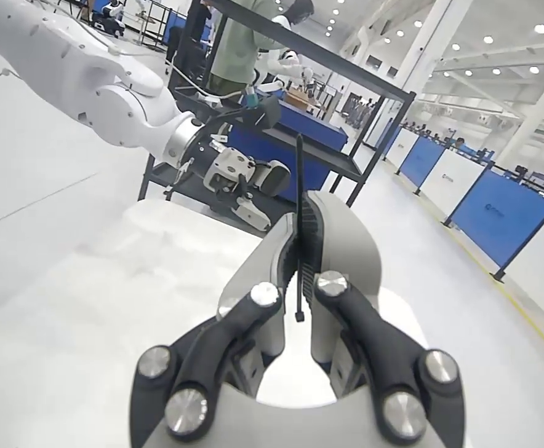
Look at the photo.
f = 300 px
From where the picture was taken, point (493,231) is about 365 cm away.
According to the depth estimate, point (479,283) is 301 cm from the camera.
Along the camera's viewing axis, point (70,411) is 25 cm out.
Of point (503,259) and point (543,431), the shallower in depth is point (543,431).
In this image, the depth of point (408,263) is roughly 279 cm.
